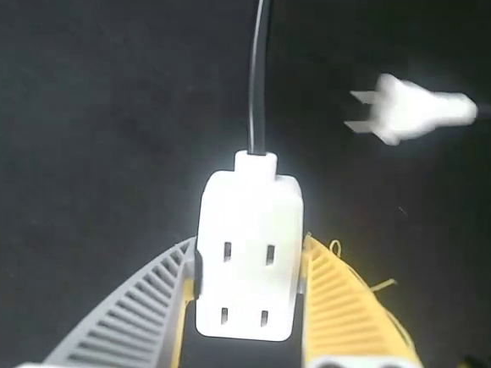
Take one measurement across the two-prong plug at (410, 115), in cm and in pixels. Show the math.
Real size ≈ 2.3 cm
Edge pixels: (404, 140), (418, 86)
Size in pixels = sqrt((418 - 404)^2 + (140 - 86)^2) = 56 px
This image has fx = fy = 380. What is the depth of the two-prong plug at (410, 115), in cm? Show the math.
Distance from the camera = focal length * real size / size in pixels = 380 * 2.3 / 56 = 15.6 cm
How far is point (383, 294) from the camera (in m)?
0.22
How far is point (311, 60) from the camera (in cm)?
15.0
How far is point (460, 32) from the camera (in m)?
0.15
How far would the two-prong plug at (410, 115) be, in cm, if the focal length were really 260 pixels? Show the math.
Distance from the camera = focal length * real size / size in pixels = 260 * 2.3 / 56 = 10.7 cm
